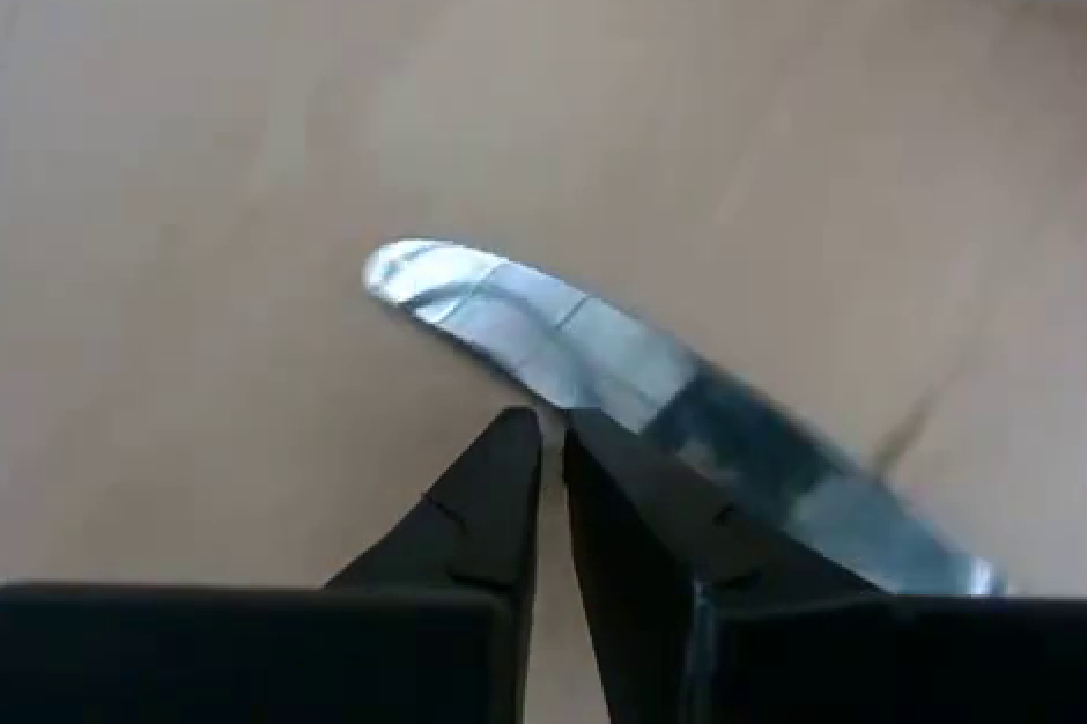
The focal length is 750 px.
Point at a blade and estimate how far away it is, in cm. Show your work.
Pixel: (563, 343)
Edge pixels: (384, 245), (1004, 587)
Apparent span = √((1004 - 384)² + (587 - 245)²) = 708 px
Physical span ≈ 10.8 cm
Distance from the camera = focal length · physical span / apparent span = 750 · 10.8 / 708 = 11.4 cm
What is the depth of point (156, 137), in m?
0.113
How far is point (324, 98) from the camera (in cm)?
11.7
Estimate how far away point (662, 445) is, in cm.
11.3
